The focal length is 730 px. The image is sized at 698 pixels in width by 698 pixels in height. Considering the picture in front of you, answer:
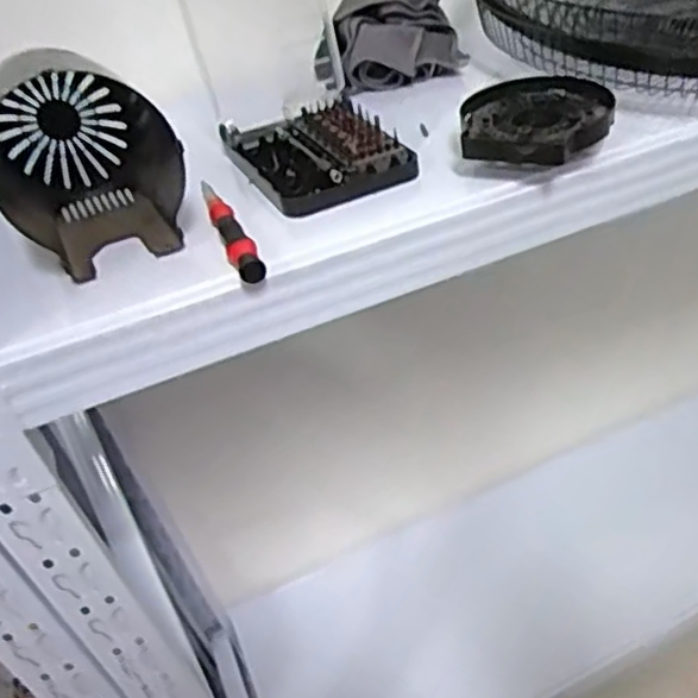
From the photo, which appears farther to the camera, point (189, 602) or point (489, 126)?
point (189, 602)

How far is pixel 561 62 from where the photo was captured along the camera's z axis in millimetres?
747

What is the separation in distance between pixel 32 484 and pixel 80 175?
0.26 metres

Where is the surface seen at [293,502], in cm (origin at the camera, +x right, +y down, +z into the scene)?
(-8.6, 26.2, 124.1)

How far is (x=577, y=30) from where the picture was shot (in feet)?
2.39

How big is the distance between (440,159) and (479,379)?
803 millimetres

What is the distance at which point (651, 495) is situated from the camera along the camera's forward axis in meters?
1.26

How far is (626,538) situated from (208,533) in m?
0.71

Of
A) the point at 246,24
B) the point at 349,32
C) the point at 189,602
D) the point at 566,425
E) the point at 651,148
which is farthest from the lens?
the point at 566,425

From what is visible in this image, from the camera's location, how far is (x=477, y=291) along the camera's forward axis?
1.25 m

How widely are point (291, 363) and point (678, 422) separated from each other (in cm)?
74.7

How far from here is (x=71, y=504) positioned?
53.8 cm

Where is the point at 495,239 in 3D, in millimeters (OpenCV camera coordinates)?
(114, -82, 556)

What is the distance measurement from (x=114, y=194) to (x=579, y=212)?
14.41 inches

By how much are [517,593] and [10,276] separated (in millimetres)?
922

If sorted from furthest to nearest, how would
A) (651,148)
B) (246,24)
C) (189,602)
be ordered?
(189,602) → (246,24) → (651,148)

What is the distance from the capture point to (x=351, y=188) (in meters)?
0.55

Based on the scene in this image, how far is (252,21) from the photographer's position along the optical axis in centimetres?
61.9

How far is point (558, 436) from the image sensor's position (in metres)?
1.43

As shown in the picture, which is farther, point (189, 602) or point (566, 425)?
point (566, 425)

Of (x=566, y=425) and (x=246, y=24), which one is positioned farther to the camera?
(x=566, y=425)

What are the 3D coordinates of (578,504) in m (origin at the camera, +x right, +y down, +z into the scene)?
(0.421, 0.283, 1.260)

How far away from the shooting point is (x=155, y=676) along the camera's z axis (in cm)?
65.8
